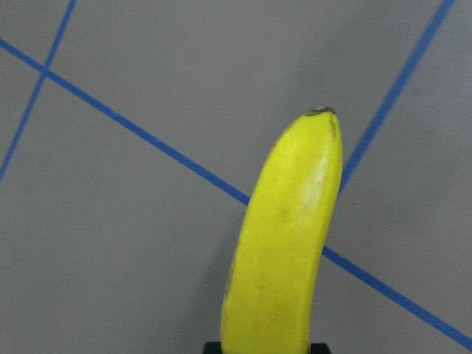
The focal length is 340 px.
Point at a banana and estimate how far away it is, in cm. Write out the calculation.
Position in the image: (274, 267)
Edge pixels: (243, 224), (324, 240)
Span in pixels = sqrt((324 - 243)^2 + (240 - 224)^2) = 83 px
Physical span: about 3.2 cm
Depth = focal length * physical span / span in pixels = 340 * 3.2 / 83 = 13.1 cm
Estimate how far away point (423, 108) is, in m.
0.320
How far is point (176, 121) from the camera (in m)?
0.397
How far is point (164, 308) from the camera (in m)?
0.401
